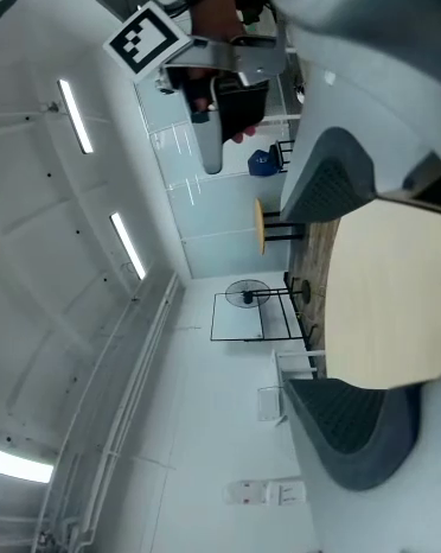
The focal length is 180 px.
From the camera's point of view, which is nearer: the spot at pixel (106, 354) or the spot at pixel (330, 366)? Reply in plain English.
Looks like the spot at pixel (330, 366).

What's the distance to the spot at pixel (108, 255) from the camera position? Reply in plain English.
Somewhere near 2.88 m.

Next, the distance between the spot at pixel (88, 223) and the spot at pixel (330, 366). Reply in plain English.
About 3.48 m apart.

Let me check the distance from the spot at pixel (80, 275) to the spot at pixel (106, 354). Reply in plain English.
Best guess: 1.44 m.

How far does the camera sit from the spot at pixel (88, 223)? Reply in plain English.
About 2.48 m.

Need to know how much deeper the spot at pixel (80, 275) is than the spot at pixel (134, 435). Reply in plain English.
It's 0.67 m farther away.

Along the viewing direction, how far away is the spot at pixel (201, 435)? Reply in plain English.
Close to 1.84 m.

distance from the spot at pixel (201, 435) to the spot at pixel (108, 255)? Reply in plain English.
That's roughly 3.27 m.

